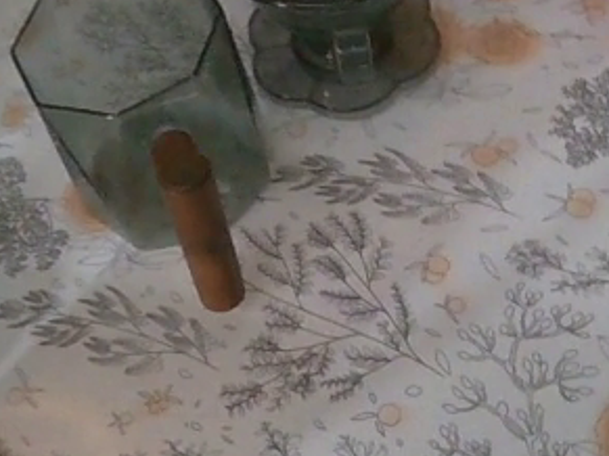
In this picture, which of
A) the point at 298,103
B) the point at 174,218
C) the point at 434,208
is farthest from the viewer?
the point at 298,103

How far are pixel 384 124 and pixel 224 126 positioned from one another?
0.10 metres

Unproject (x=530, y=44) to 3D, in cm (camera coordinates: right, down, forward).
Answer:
(11.0, -8.9, 40.7)

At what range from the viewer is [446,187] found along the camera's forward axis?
1.221 feet

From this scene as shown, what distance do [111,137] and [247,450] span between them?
0.13 meters

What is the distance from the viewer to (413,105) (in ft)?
1.31

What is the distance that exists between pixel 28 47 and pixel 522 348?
229 millimetres

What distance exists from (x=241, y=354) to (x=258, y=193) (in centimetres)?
8.0

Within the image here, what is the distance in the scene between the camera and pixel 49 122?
0.31 meters

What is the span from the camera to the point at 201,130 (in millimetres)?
320

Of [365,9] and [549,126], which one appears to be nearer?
[365,9]

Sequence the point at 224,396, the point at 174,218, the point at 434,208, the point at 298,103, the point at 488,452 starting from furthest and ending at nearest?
the point at 298,103 → the point at 434,208 → the point at 224,396 → the point at 488,452 → the point at 174,218

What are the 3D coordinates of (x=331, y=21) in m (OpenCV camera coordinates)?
(0.011, -0.085, 0.345)

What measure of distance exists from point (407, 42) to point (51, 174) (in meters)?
0.19

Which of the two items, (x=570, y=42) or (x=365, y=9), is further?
(x=570, y=42)

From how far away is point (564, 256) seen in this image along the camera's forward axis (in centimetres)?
34.8

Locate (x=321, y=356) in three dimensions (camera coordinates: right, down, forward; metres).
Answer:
(0.007, 0.054, 0.339)

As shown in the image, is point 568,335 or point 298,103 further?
point 298,103

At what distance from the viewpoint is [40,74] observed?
309 millimetres

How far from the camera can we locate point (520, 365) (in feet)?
1.07

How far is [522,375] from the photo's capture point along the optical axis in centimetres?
32.4

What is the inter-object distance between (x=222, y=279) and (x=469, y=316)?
0.10 metres

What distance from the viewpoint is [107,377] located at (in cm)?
34.6
